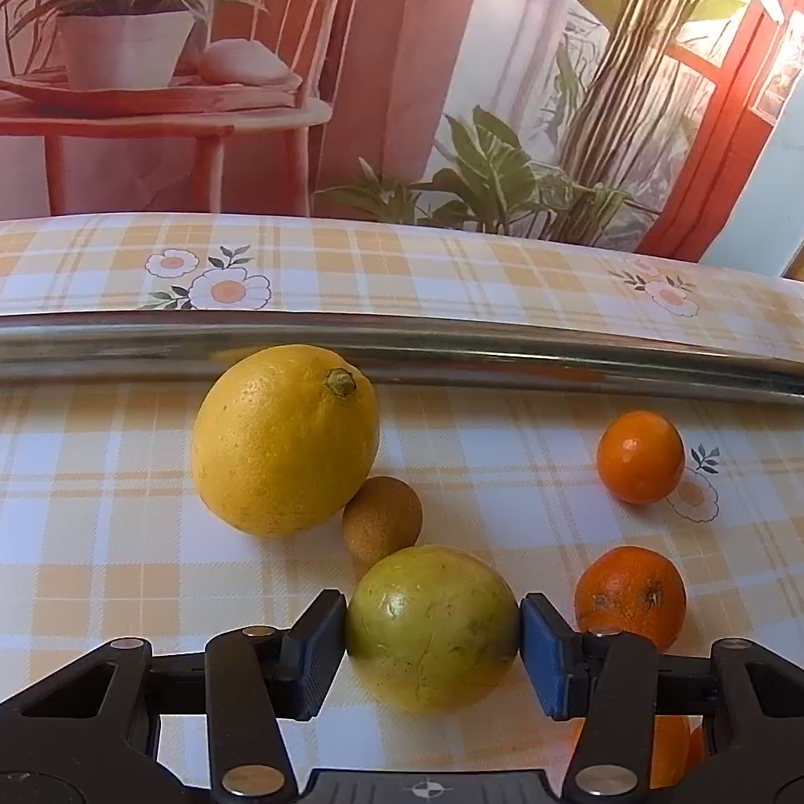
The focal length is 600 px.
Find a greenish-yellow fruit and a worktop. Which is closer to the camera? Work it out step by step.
Greenish-yellow fruit: pixel (432, 625), depth ≈ 12.7 cm
Worktop: pixel (40, 545), depth ≈ 16.7 cm
Compare the depths: 12.7 < 16.7
Closer: greenish-yellow fruit
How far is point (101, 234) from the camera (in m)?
0.276
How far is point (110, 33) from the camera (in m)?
0.399
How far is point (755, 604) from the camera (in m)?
0.221
